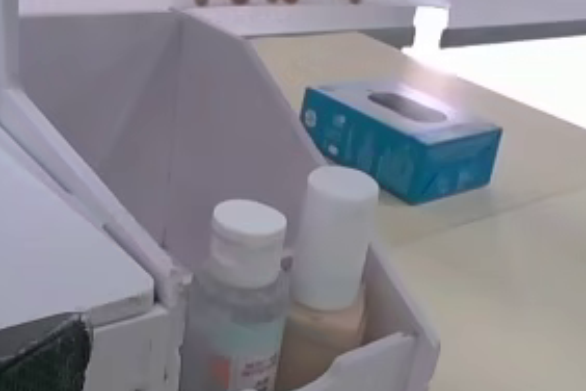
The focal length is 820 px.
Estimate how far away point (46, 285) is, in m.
0.194
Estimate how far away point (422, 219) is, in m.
0.536
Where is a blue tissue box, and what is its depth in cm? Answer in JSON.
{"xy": [400, 136], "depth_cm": 54.3}
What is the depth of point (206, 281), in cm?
24.9
